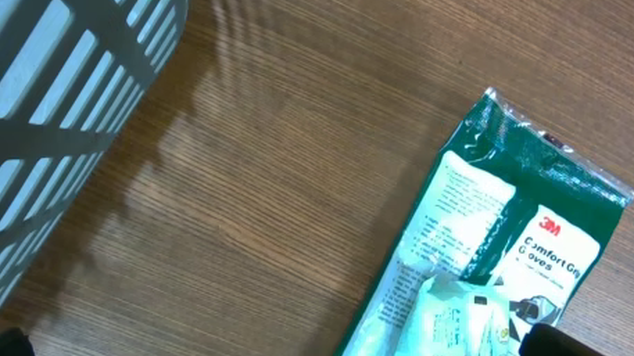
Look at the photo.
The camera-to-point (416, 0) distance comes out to 30 cm.
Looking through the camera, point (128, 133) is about 27 cm away.
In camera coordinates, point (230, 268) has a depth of 28 cm.
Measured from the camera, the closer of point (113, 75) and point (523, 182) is point (113, 75).
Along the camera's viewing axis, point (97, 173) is 27 cm out.
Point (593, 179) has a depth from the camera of 32 cm.
